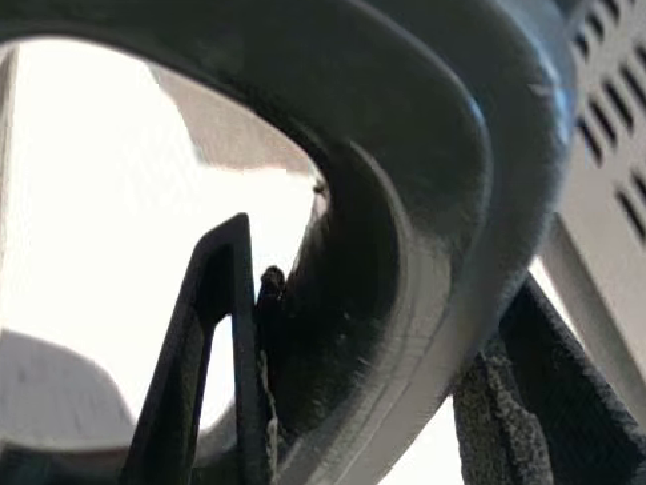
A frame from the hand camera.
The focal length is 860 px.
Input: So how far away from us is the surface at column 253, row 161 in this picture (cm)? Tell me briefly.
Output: Depth: 34.4 centimetres.
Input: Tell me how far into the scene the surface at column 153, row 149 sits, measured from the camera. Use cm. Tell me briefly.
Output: Roughly 32.7 centimetres.
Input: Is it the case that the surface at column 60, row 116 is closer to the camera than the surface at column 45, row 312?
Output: No.
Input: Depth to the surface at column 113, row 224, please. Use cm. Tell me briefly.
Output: About 30.1 centimetres from the camera.
